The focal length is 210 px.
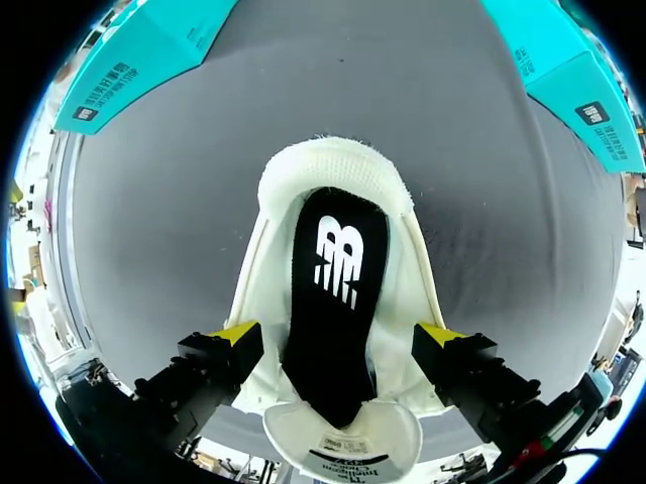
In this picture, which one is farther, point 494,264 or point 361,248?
point 494,264

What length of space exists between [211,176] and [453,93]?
0.246 m

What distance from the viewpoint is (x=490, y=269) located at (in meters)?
0.170

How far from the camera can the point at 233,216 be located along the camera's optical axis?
16.9cm

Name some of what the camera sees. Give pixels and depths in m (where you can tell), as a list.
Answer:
- shoe (332, 172)
- black insole (338, 292): 0.134 m
- tongue (342, 435)

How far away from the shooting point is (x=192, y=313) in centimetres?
18.8

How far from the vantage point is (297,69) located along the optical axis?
144 millimetres

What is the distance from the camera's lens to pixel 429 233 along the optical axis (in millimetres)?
167

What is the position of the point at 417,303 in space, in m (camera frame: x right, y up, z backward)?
(0.040, -0.028, -0.102)

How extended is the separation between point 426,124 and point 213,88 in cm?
21.9

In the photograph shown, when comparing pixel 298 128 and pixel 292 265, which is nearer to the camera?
pixel 292 265

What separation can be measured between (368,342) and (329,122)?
0.173 meters

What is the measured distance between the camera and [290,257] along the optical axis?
13.0 centimetres

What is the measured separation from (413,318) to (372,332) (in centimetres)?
3.9

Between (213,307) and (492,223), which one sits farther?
(213,307)

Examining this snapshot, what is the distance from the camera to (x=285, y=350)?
13.8cm

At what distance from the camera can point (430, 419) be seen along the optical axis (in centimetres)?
20.6

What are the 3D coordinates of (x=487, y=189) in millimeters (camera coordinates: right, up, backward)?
(138, 55, -158)
